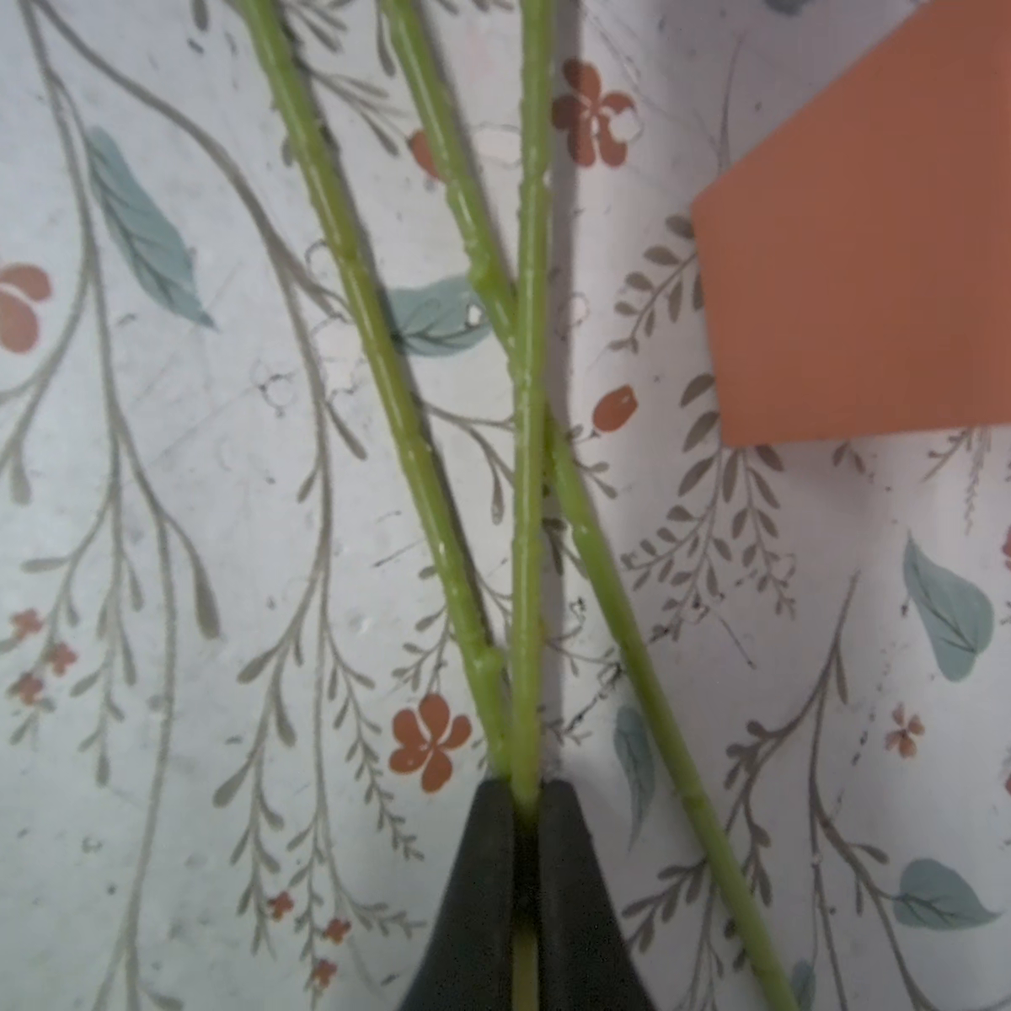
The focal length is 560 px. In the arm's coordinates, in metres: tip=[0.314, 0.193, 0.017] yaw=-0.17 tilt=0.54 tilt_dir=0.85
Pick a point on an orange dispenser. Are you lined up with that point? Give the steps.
Orange dispenser: pixel (922, 237)
Spot straight below the gripper: (531, 817)
Gap right in the picture ~ 0.033 m
Gap up in the picture ~ 0.079 m
Picture right, in the arm's axes = (cos(yaw), sin(yaw)) = (cos(-0.17), sin(-0.17)) = (0.986, -0.169)
Picture up, in the arm's axes = (-sin(yaw), cos(yaw)) = (0.169, 0.986)
Move = gap right * picture right + gap up * picture up = 0.033 * (0.986, -0.169) + 0.079 * (0.169, 0.986) = (0.046, 0.072) m
Goal = tip + move = (0.314, 0.193) + (0.046, 0.072) = (0.360, 0.265) m
Length of the move = sqrt(0.046**2 + 0.072**2) = 0.085 m
Lined up (within 0.02 m)? 0.085 >= 0.02, so no
